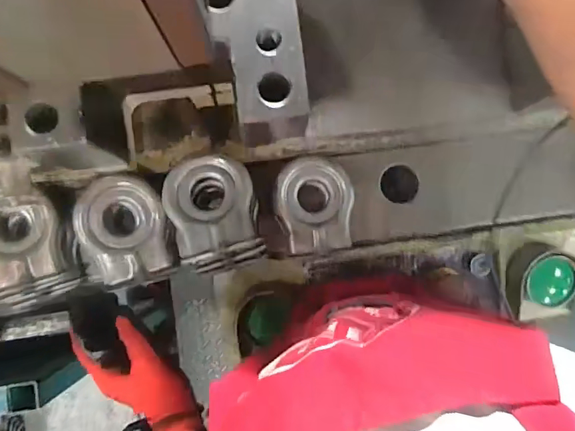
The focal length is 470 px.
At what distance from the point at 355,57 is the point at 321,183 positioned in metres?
0.15

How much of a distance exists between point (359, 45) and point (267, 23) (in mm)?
129

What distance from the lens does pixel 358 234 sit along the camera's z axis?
618mm

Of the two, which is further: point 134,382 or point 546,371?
point 134,382

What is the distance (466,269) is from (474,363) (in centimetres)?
36.2

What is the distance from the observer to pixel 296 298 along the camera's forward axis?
25.13 inches

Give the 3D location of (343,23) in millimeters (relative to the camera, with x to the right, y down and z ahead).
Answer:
(57, -194, 472)

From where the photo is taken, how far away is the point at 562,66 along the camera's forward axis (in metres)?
0.30

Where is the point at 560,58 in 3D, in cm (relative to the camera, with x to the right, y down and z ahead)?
(17.3, -9.9, 29.7)

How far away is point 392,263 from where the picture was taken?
610 millimetres

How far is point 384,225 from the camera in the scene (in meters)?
0.60

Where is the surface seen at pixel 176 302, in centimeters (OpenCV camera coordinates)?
(-14.0, 10.9, 58.9)

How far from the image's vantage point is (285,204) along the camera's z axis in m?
0.56

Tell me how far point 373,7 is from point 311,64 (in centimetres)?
8.7

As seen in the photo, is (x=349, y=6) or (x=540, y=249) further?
(x=540, y=249)

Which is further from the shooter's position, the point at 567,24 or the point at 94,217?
the point at 94,217

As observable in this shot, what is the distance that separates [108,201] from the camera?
525 millimetres

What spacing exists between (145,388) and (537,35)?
43.0 cm

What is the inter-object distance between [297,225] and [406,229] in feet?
0.49

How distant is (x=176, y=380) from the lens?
45.6 cm

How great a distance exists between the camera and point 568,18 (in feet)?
0.93

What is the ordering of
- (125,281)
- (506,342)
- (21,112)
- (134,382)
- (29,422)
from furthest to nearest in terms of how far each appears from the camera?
(29,422), (125,281), (134,382), (21,112), (506,342)

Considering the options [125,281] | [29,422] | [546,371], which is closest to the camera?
[546,371]
